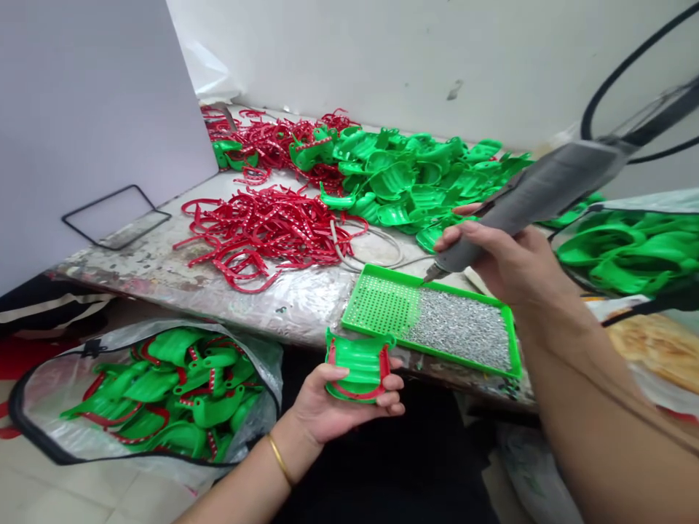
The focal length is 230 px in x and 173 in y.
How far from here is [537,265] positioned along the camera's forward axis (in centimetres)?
21.5

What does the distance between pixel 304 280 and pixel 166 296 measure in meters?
0.230

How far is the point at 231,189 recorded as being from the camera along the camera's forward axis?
1.784 ft

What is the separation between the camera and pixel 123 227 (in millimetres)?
401

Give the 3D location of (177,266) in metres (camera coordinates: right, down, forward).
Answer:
(-0.308, 0.012, 0.368)

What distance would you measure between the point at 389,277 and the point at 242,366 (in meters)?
0.398

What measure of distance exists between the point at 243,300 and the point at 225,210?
0.863 ft

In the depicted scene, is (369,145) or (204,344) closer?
(204,344)

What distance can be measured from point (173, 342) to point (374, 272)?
0.440m

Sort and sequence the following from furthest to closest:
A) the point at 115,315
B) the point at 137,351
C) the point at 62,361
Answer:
the point at 115,315
the point at 137,351
the point at 62,361

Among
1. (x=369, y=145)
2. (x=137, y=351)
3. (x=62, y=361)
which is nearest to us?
(x=62, y=361)

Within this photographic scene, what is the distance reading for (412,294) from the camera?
425mm

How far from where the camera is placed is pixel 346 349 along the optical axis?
32.6cm

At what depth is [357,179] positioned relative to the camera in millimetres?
607

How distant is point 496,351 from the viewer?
37.1cm

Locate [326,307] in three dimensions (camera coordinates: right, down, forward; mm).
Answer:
(-39, 101, 379)

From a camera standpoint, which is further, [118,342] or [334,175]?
[334,175]

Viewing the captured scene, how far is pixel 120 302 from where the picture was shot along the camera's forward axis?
779mm

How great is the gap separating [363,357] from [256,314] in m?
0.179

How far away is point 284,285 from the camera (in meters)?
0.391

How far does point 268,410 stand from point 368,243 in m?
0.439

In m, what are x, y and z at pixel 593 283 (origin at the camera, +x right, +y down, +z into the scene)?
(0.490, 0.057, 0.557)

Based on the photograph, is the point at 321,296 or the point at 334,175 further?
the point at 334,175
